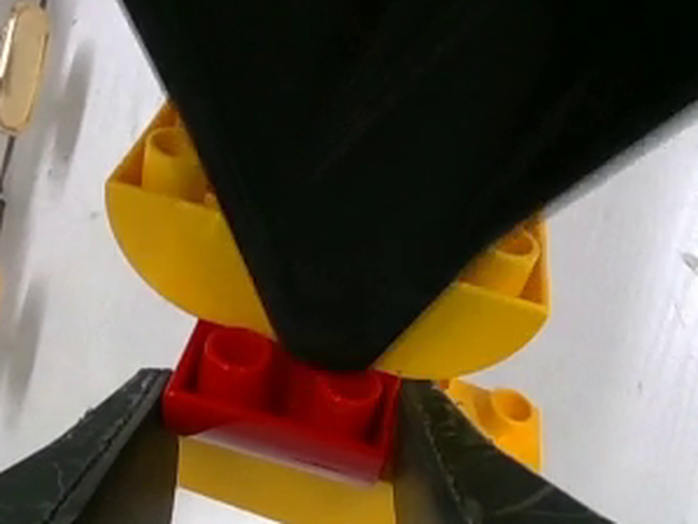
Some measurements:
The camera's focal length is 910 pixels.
Judging by eye, the spot at (275, 511) is 15 centimeters from the camera.
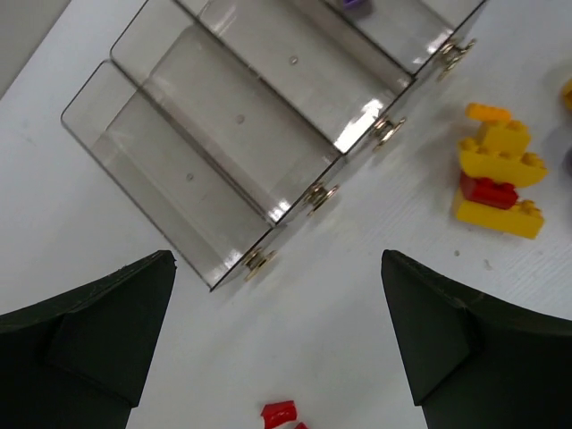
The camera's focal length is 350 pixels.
Judging by eye, the spot at (468, 70) is 31 centimeters from the camera.
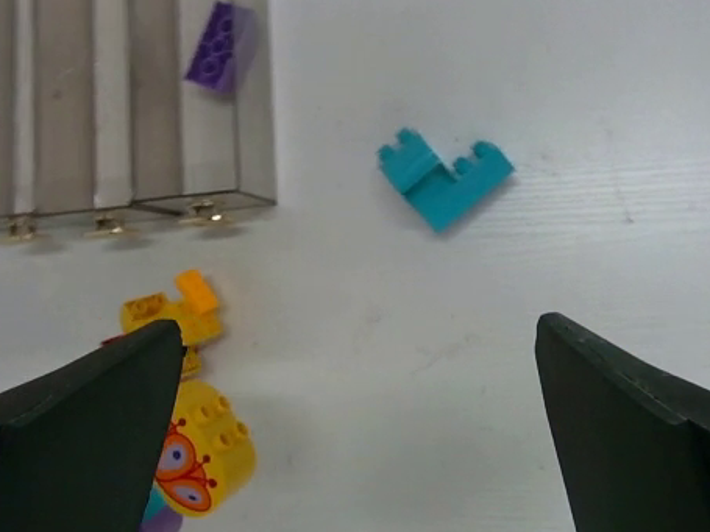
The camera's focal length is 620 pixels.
Judging by eye, the spot at (339, 390) is 43 centimeters from the camera.
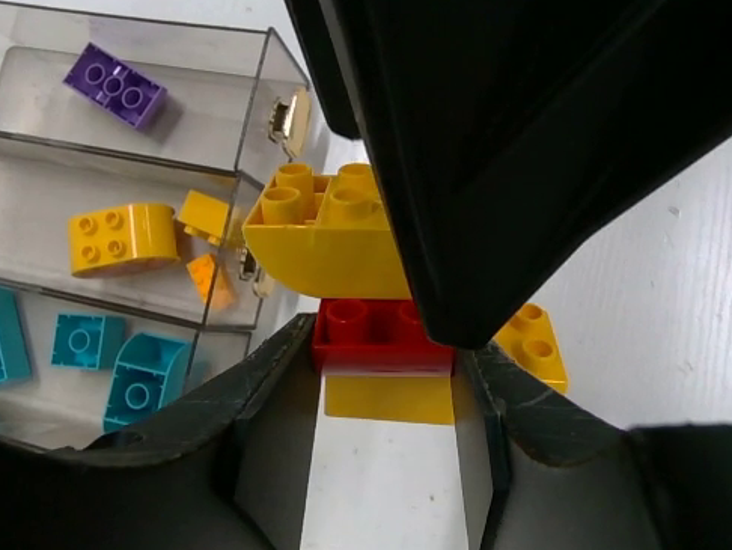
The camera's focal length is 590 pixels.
Judging by eye, the spot at (365, 339) is 13 centimeters from the camera.
